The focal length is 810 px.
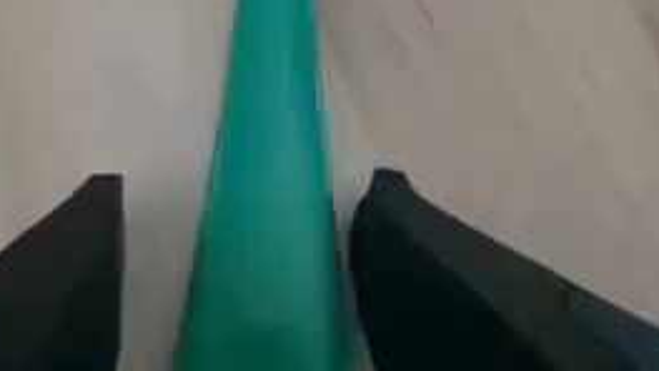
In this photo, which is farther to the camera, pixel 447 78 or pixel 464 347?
pixel 447 78

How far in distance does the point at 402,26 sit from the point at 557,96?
0.022 meters

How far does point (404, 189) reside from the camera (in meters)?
0.102

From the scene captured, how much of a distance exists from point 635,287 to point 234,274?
0.162 feet

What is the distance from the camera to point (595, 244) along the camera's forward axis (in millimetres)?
111

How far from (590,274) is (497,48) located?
0.031 meters

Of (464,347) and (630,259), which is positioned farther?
(630,259)

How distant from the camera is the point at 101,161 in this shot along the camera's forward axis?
104 mm

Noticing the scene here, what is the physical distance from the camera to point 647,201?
11.4 cm

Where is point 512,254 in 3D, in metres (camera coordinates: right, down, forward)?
(0.017, 0.006, 0.086)

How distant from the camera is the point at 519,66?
0.115 meters

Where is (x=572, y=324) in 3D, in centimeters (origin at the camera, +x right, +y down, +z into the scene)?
(1.9, 1.1, 7.3)

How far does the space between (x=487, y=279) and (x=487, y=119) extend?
0.122ft

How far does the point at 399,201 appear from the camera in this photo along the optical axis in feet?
0.324

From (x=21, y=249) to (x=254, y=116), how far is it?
38 mm

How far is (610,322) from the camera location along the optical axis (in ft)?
0.242

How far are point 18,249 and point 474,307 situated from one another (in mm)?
42

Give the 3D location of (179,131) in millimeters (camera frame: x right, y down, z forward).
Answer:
(-20, -7, 107)

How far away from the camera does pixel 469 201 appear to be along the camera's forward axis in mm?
110

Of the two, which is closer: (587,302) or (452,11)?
(587,302)

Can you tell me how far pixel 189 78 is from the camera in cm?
10.8
